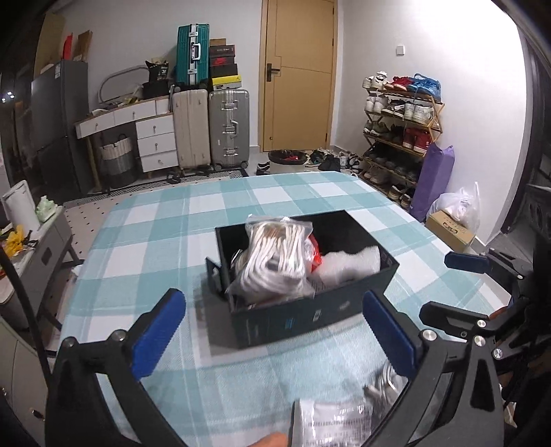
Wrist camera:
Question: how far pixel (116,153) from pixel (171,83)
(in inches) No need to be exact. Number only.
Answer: 31

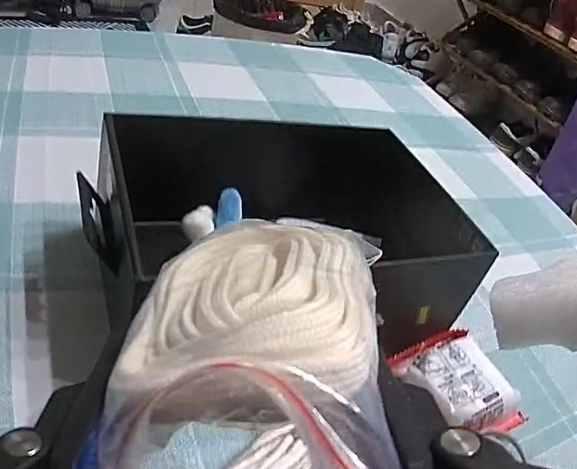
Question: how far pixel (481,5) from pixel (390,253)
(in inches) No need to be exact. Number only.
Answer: 66

